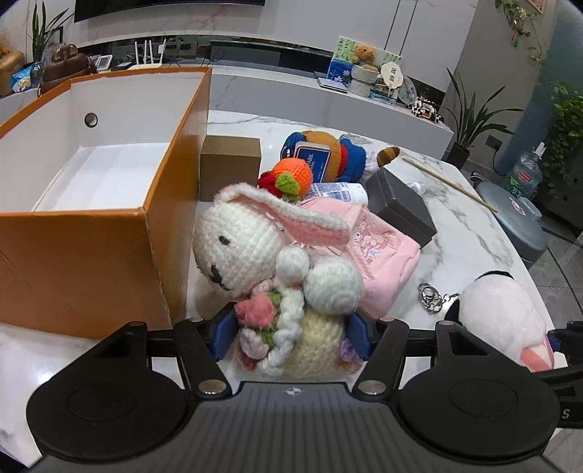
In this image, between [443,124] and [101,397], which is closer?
[101,397]

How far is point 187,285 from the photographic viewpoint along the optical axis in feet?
0.66

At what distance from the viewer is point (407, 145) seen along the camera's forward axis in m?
1.38

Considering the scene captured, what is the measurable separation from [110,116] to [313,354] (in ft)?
1.26

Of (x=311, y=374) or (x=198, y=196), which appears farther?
(x=198, y=196)

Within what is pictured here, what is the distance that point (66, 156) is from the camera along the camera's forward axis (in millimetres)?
268

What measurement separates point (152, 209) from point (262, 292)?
0.210 ft

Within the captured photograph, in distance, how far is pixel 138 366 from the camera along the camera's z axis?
6.2cm

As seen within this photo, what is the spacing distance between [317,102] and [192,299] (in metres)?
1.29

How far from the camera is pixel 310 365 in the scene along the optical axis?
12.3 centimetres

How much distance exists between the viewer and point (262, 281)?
132 mm

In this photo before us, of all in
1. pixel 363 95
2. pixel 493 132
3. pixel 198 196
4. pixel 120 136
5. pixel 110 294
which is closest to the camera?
pixel 110 294

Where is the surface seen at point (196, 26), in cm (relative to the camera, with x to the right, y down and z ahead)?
(-53.4, -120.3, 107.4)

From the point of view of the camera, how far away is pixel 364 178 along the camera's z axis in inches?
12.73

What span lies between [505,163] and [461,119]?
752mm

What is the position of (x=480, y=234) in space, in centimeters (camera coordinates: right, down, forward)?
(29.7, -1.5, 35.7)

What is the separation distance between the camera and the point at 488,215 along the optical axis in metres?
0.41

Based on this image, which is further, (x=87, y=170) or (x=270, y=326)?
(x=87, y=170)

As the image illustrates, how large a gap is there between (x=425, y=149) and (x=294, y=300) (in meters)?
1.58

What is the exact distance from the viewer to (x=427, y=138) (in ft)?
4.37

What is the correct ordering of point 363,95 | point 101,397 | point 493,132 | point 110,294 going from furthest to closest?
1. point 493,132
2. point 363,95
3. point 110,294
4. point 101,397

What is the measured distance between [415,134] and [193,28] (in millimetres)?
1385

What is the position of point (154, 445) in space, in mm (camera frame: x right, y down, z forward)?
(-27, 39, 37)
